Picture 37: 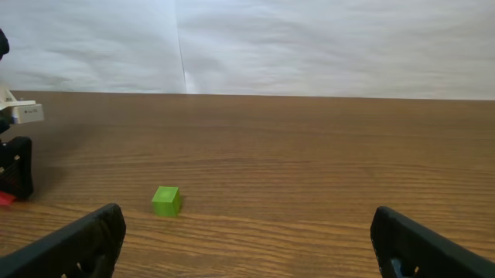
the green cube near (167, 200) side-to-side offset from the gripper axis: left 9.9 cm
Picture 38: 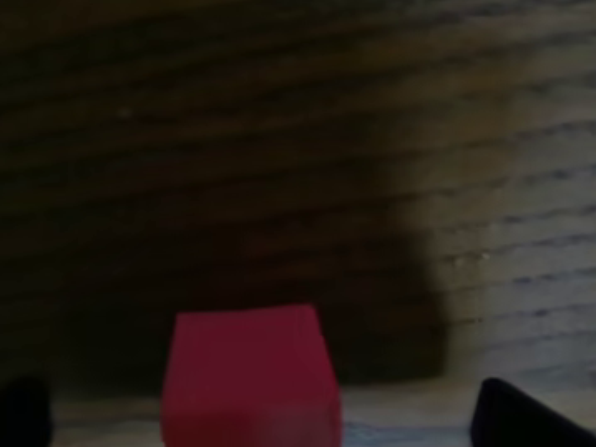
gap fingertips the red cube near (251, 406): 2.3 cm
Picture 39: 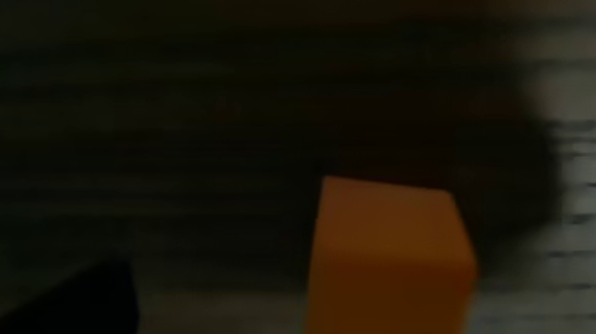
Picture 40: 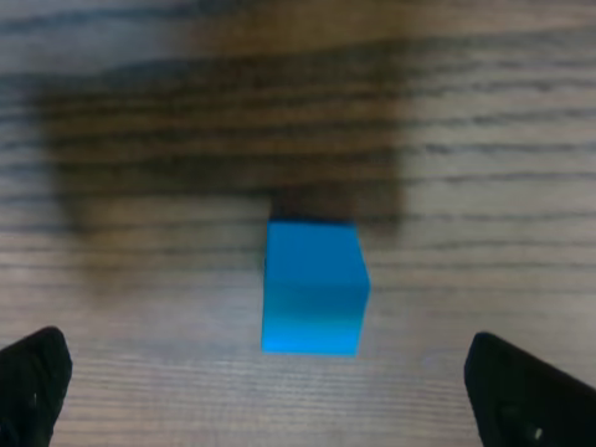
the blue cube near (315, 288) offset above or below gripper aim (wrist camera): up 1.4 cm
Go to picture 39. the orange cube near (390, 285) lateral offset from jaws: right 0.2 cm
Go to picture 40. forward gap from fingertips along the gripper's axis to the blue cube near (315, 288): 0.7 cm
